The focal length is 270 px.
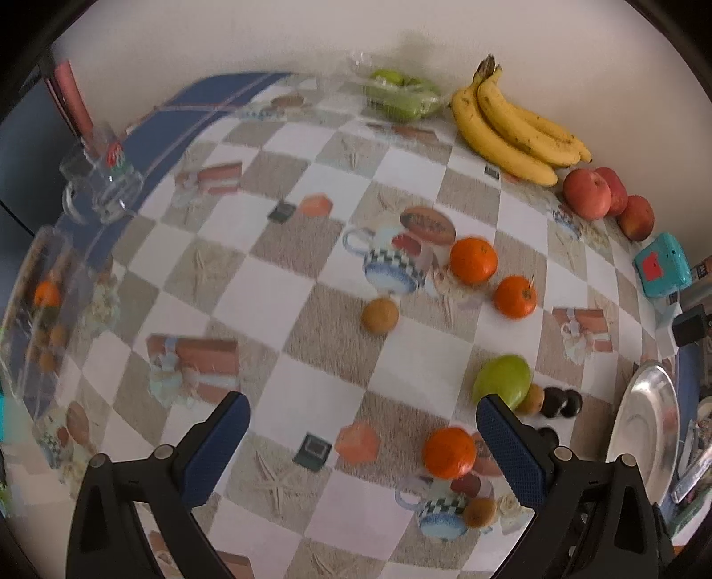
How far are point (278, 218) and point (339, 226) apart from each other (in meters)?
0.056

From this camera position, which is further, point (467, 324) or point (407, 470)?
point (467, 324)

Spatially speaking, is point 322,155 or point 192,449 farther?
point 322,155

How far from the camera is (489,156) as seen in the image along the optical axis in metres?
0.269

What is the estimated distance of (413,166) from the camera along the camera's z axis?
0.260m

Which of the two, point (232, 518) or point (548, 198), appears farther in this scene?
point (548, 198)

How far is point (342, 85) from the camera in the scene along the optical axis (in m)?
0.277

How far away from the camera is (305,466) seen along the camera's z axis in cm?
16.6

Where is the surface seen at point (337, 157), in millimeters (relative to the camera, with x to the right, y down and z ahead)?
(-24, -166, 257)

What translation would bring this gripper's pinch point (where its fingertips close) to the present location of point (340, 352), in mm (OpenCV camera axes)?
(-14, -7, 65)

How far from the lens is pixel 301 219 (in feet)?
0.758

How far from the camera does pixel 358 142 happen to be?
266 mm

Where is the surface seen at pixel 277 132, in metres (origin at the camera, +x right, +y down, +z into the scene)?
(-0.100, -0.218, 0.266)

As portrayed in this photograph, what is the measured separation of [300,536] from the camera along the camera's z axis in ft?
0.482

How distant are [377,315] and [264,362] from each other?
0.291 feet

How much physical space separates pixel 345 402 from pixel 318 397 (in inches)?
0.75

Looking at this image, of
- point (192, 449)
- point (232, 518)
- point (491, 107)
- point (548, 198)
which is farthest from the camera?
point (548, 198)

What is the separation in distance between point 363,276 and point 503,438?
6.34 inches

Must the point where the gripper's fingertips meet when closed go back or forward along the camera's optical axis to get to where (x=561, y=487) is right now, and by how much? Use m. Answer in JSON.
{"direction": "back", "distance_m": 0.083}

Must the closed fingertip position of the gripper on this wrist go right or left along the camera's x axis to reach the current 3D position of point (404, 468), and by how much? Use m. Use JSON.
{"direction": "right", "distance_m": 0.031}

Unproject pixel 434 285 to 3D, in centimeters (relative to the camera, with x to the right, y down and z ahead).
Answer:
(6.1, -2.3, 21.8)

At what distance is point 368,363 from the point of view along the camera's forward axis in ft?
0.637

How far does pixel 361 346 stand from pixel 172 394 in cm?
15.7

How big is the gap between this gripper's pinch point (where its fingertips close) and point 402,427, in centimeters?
7.3

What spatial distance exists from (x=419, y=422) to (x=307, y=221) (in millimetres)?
189

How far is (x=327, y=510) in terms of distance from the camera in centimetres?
15.6

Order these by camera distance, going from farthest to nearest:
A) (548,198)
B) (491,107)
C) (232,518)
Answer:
(548,198) > (491,107) > (232,518)
